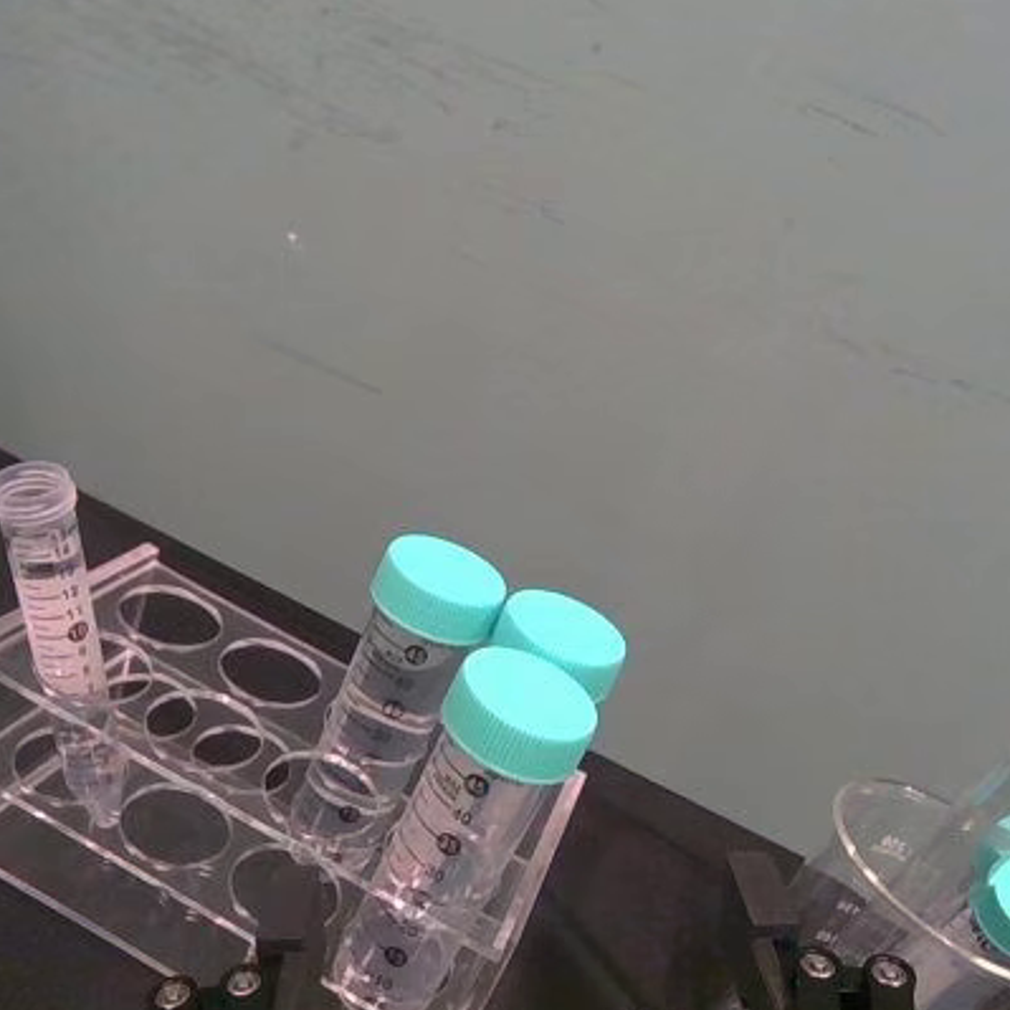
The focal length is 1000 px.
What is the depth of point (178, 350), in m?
0.835
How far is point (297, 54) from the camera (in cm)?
72.2
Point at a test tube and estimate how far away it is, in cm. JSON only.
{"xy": [31, 492], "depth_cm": 22.6}
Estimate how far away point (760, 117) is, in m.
0.649
